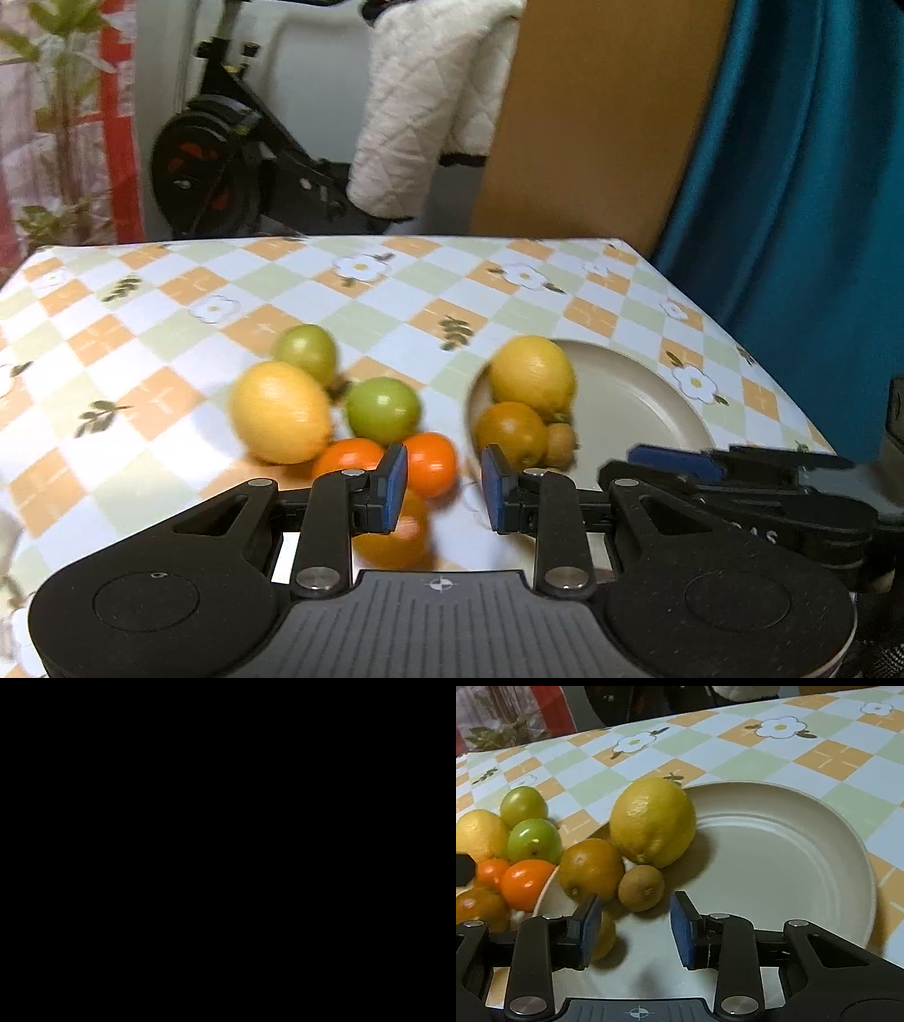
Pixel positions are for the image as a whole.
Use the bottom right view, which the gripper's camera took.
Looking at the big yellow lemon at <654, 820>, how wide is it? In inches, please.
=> My estimate is 2.2 in.
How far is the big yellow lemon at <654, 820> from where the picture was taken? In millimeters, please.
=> The camera is 212 mm from the big yellow lemon at <654, 820>.
